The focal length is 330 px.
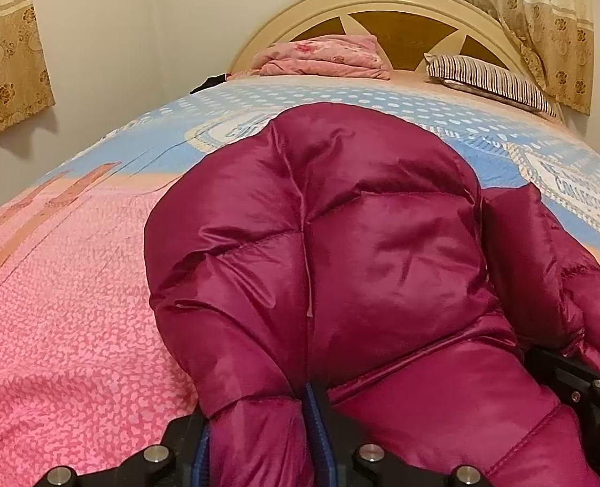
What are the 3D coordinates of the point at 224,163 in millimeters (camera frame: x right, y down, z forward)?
(-32, -36, 139)

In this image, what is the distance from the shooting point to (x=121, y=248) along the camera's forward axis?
26.2 centimetres

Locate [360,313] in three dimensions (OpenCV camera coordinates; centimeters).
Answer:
(2.1, 2.3, 10.9)

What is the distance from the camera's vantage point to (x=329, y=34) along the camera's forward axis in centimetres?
153.0

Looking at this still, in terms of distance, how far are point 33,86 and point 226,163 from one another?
1.495 m

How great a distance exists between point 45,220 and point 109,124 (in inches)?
60.97

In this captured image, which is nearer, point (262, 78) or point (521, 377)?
point (521, 377)

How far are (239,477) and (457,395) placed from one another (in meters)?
0.072

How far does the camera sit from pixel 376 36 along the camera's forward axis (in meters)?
1.474

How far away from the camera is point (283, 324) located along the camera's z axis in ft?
0.359

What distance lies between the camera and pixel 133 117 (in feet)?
5.593

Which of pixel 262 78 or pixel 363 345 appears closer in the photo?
pixel 363 345

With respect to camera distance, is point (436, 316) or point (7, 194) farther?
point (7, 194)

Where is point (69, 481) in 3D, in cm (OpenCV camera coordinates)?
(-5.2, 5.2, 4.6)

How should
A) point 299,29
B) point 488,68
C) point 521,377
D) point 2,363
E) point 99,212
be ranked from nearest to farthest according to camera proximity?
1. point 521,377
2. point 2,363
3. point 99,212
4. point 488,68
5. point 299,29

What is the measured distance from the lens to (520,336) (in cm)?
12.6

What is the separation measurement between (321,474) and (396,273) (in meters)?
0.072

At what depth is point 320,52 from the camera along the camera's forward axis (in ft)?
4.037

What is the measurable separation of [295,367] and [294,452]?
0.106ft

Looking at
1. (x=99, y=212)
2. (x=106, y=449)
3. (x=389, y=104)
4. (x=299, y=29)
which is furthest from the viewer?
(x=299, y=29)

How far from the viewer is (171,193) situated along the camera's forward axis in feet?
0.468

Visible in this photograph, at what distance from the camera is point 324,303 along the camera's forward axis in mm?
113

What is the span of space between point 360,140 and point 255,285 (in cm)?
7.9
